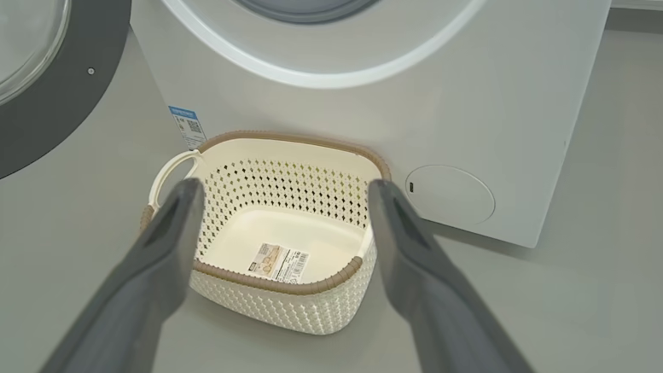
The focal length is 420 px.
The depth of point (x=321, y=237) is 645 millimetres.
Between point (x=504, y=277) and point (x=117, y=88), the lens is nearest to point (x=504, y=277).
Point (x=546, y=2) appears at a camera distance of 373 millimetres.
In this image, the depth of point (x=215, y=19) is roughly 549 millimetres.
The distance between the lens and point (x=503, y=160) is 503 millimetres.
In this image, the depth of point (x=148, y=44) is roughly 613 millimetres.
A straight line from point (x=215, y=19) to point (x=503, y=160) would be 406 millimetres long.
